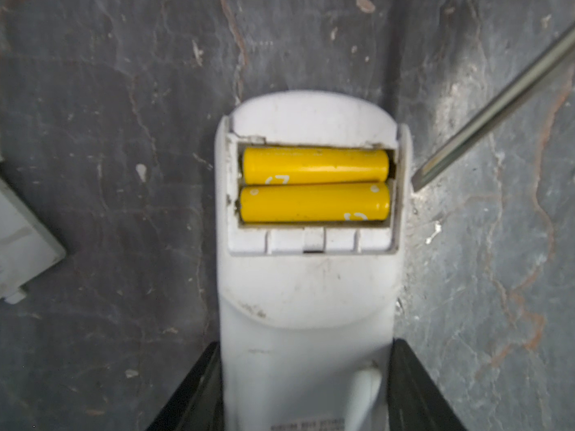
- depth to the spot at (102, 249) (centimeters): 10.0
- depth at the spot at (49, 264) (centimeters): 9.8
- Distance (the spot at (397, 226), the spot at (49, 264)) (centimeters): 11.4
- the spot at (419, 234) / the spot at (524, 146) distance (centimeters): 4.6
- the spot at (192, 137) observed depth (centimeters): 9.2
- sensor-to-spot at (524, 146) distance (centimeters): 8.8
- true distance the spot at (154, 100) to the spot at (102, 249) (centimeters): 5.2
